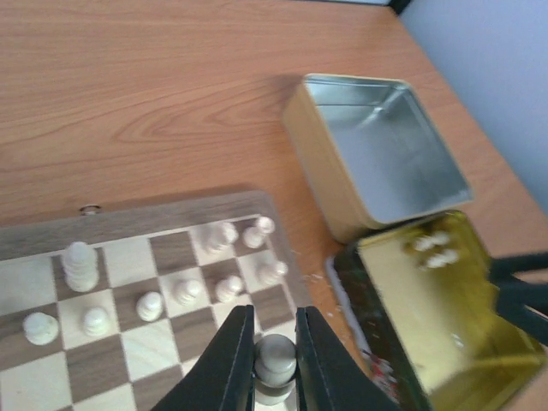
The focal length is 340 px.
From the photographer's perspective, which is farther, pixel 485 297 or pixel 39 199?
pixel 485 297

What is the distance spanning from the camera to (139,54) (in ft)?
1.149

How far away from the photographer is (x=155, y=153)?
0.306 m

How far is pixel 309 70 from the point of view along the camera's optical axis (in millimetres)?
461

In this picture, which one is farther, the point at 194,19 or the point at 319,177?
the point at 194,19

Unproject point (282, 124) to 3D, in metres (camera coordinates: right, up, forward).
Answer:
(0.013, 0.095, 0.391)

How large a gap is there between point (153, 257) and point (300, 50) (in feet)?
1.219

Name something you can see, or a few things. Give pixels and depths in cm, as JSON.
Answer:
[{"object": "smooth round cream pawn", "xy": [276, 360], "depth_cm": 8.3}]

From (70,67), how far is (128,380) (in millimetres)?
278

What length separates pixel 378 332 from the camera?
27.7cm

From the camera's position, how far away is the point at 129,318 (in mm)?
216

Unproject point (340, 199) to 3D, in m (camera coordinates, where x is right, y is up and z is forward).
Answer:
(0.067, 0.006, 0.326)

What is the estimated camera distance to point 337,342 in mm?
68

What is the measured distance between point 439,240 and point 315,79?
233 millimetres

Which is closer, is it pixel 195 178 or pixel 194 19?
pixel 195 178

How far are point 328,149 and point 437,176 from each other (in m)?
0.186

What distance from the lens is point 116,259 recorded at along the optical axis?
0.753 feet

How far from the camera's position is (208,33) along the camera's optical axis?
0.409 metres
